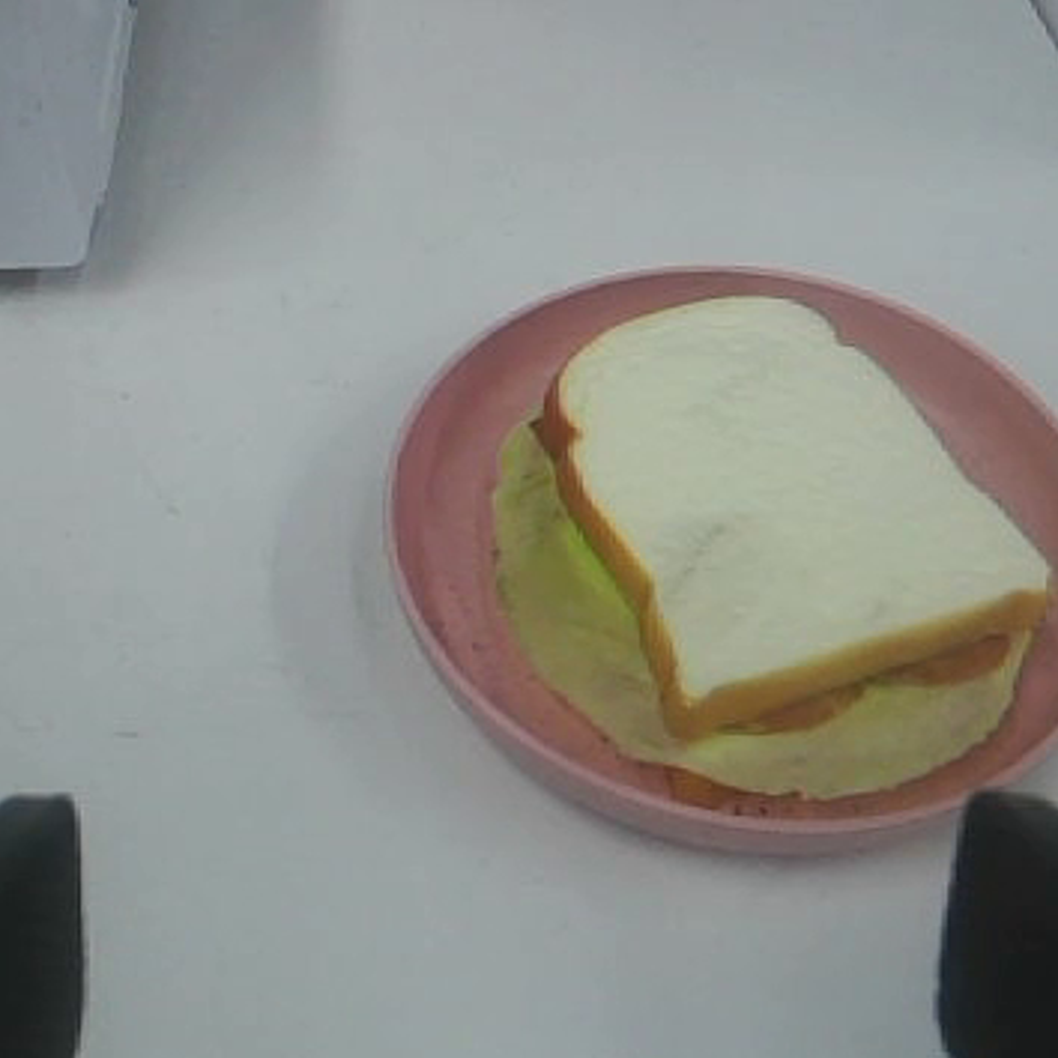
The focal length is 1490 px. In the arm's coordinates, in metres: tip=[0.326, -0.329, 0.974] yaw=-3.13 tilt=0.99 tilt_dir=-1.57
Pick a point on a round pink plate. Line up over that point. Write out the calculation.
Round pink plate: at (464, 575)
Where the gripper would land: below the picture
Offset right in the picture ≈ -0.006 m
Offset up in the picture ≈ 0.198 m
Picture right, in the arm's axes = (cos(yaw), sin(yaw)) = (cos(-3.13), sin(-3.13)) = (-1.000, -0.012)
Picture up, in the arm's axes = (-sin(yaw), cos(yaw)) = (0.012, -1.000)
Move = offset right × picture right + offset up × picture up = -0.006 × (-1.000, -0.012) + 0.198 × (0.012, -1.000) = (0.008, -0.198) m
Goal = tip + move = (0.326, -0.329) + (0.008, -0.198) = (0.334, -0.527) m
Distance to move = √(0.008² + (-0.198)²) = 0.198 m
Lined up before moving (within 0.02 m)? 0.198 ≥ 0.02, so no
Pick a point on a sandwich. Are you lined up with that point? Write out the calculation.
Sandwich: at (790, 515)
Where the gripper would land: below the picture
Offset right in the picture ≈ 0.083 m
Offset up in the picture ≈ 0.192 m
Picture right, in the arm's axes = (cos(yaw), sin(yaw)) = (cos(-3.13), sin(-3.13)) = (-1.000, -0.012)
Picture up, in the arm's axes = (-sin(yaw), cos(yaw)) = (0.012, -1.000)
Move = offset right × picture right + offset up × picture up = 0.083 × (-1.000, -0.012) + 0.192 × (0.012, -1.000) = (-0.081, -0.193) m
Goal = tip + move = (0.326, -0.329) + (-0.081, -0.193) = (0.245, -0.522) m
Distance to move = √((-0.081)² + (-0.193)²) = 0.209 m
Lined up (within 0.02 m)? 0.209 ≥ 0.02, so no
